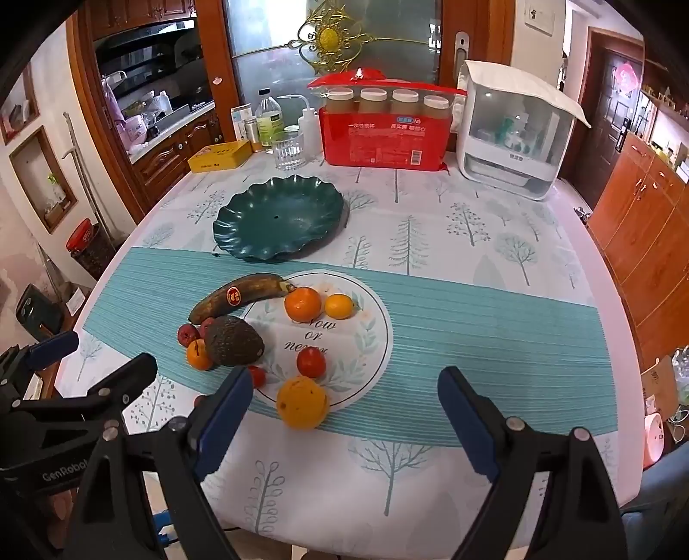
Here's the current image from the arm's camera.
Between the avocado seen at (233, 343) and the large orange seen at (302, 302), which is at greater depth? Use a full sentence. Out of the avocado seen at (233, 343) and the large orange seen at (302, 302), the one further from the camera is the large orange.
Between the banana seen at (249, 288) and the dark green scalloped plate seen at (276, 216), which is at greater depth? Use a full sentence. Out of the banana seen at (249, 288) and the dark green scalloped plate seen at (276, 216), the one further from the camera is the dark green scalloped plate.
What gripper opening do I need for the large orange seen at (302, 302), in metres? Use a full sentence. Measured across, the large orange seen at (302, 302) comes to 0.047m.
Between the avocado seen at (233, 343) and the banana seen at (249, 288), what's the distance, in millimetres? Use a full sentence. Measured point to point, the avocado seen at (233, 343) and the banana seen at (249, 288) are 89mm apart.
